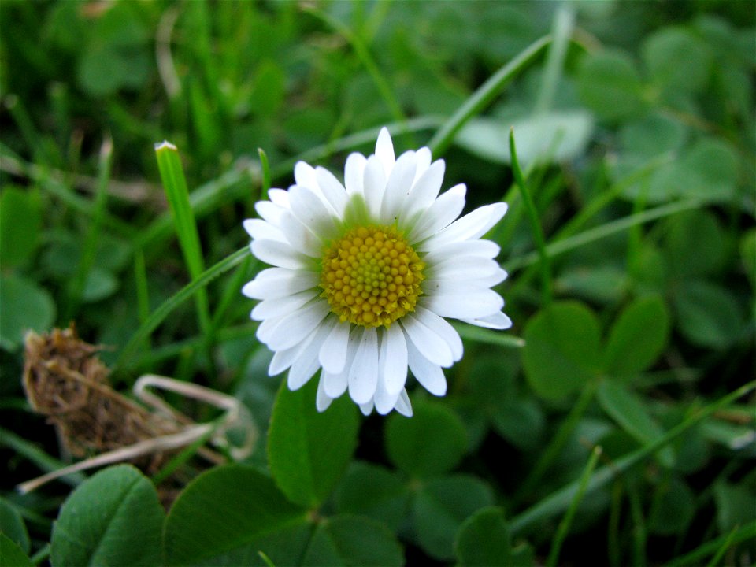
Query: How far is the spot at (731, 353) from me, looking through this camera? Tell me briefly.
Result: 12.9 cm, roughly.
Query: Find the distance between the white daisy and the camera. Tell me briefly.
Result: That's 9.0 cm.
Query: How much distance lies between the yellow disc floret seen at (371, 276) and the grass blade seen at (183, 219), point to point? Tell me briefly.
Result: approx 2.4 cm
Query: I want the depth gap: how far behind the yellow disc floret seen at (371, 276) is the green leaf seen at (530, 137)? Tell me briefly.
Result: Roughly 4.5 cm farther from the camera.
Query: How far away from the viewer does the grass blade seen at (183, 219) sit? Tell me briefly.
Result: It's 10.3 cm away.
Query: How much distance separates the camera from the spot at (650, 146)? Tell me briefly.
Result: The depth is 14.0 cm.
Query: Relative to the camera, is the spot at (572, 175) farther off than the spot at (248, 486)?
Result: yep
